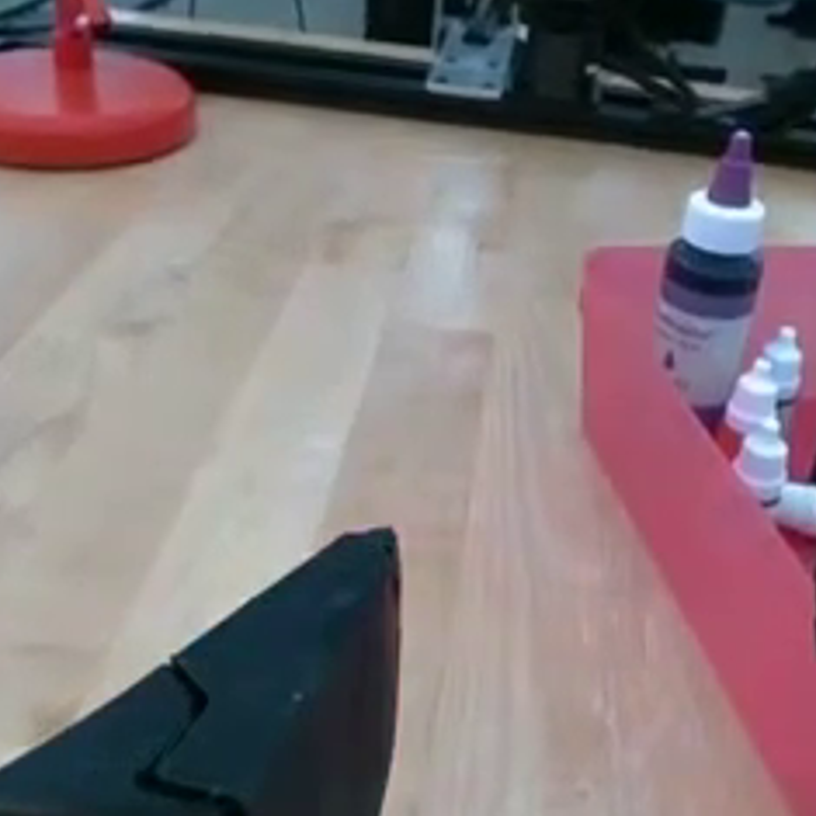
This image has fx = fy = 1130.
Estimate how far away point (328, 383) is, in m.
0.455
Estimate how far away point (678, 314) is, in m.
0.408
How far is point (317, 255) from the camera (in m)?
0.555
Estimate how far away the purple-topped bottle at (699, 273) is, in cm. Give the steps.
Real size ≈ 3.4 cm
Endpoints: (664, 268), (760, 284)
Size in the image = sqrt((760 - 664)^2 + (284 - 268)^2) = 97 px
Distance from the camera = focal length * real size / size in the image = 1130 * 3.4 / 97 = 39.6 cm
